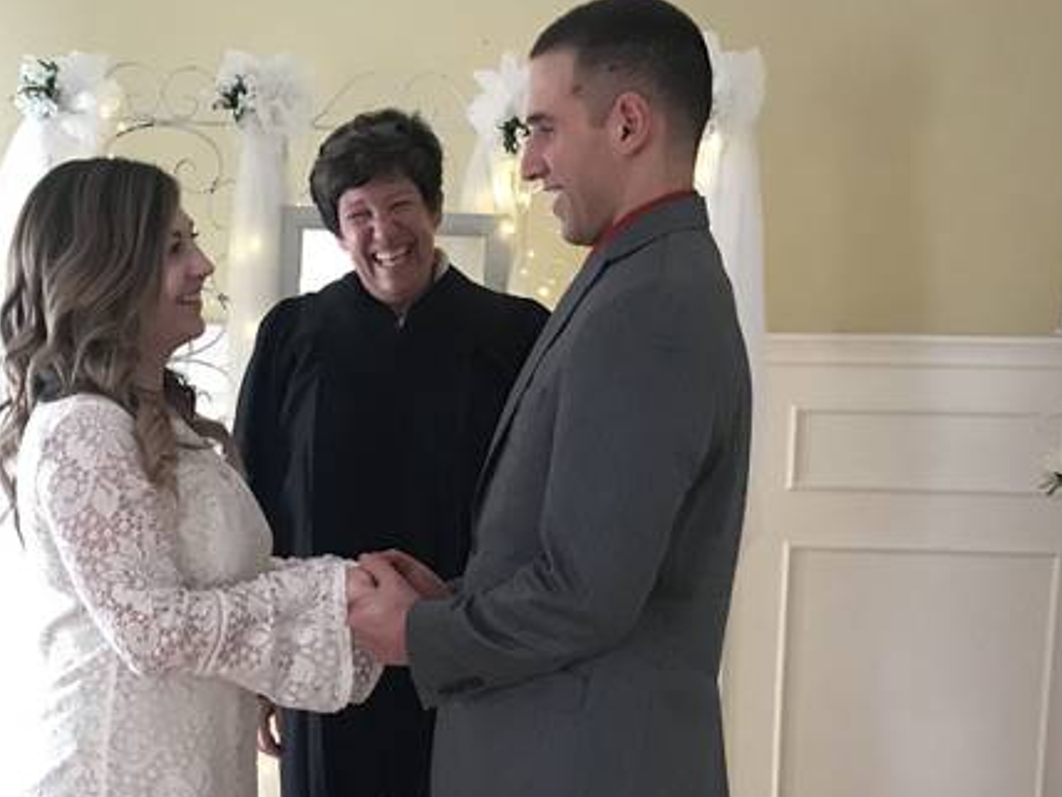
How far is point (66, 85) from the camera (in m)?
3.182
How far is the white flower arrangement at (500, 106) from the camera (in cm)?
313.5
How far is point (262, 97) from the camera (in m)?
3.193
